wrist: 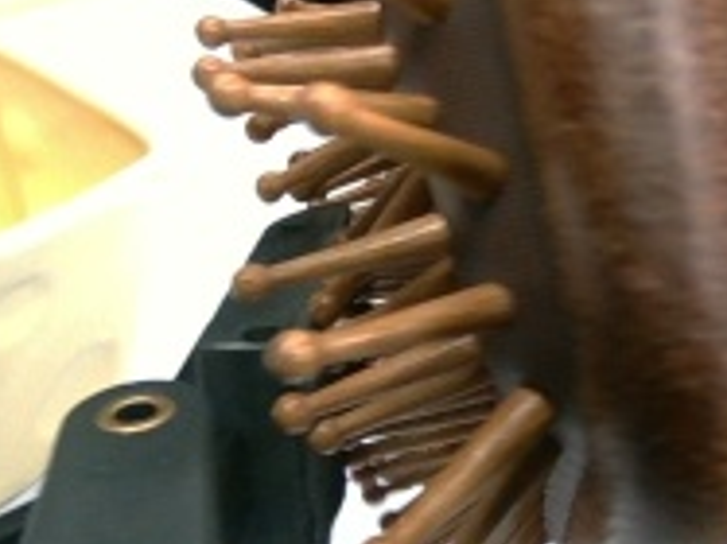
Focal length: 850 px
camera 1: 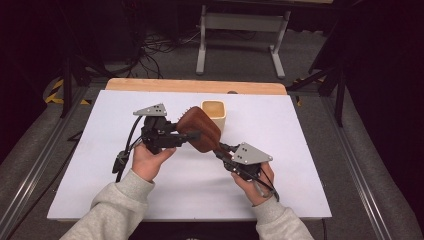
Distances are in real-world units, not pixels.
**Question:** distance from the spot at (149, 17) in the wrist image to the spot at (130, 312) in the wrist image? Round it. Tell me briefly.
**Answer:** Approximately 35 cm.

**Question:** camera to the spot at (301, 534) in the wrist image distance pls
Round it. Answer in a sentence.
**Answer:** That's 9 cm.

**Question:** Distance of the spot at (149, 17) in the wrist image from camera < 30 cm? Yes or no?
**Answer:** no

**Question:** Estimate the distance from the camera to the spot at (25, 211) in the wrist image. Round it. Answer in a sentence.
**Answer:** It's roughly 29 cm from the lens.

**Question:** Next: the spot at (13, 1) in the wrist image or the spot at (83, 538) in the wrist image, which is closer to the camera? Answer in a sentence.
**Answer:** The spot at (83, 538) in the wrist image is in front.

